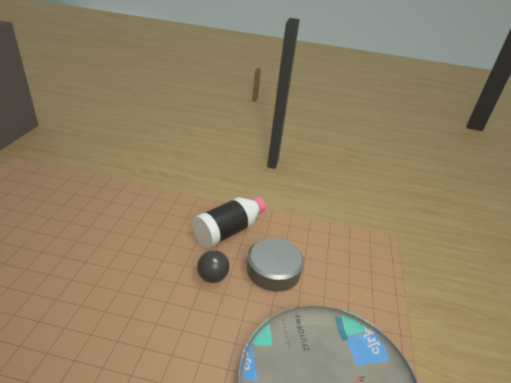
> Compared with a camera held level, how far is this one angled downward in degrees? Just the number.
36
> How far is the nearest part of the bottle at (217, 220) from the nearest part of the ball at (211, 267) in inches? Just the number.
1.0
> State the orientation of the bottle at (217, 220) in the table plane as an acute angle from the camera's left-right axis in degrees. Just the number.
42
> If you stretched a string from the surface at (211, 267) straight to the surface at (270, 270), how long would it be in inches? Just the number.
3.3
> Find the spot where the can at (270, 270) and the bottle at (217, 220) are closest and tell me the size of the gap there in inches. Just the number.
1.7
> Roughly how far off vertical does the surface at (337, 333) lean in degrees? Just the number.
89
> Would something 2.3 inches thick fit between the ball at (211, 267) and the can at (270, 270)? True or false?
False
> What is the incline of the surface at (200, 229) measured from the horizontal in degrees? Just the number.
90
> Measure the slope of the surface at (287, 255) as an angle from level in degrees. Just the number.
0
